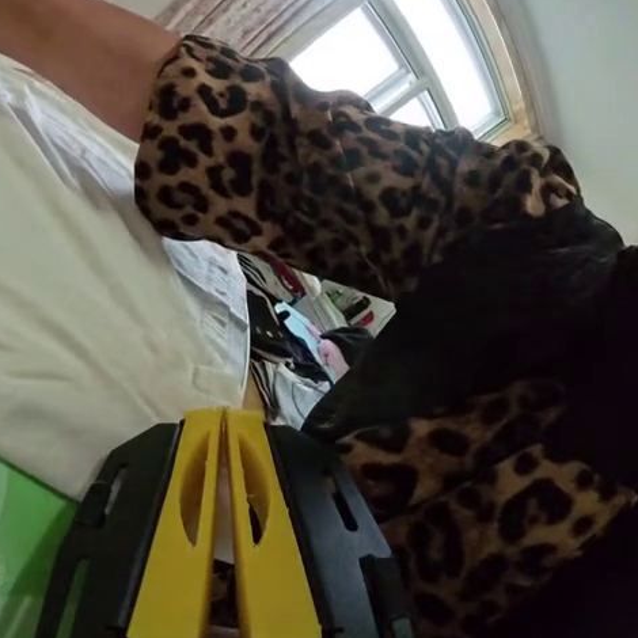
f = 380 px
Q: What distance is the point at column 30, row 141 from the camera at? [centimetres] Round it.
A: 24 cm
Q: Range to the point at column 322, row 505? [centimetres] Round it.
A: 8 cm
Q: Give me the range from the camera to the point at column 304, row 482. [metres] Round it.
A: 0.09 m
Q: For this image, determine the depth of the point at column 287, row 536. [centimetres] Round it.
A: 7 cm
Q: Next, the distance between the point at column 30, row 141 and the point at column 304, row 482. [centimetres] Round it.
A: 33 cm
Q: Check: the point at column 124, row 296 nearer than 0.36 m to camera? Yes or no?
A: yes
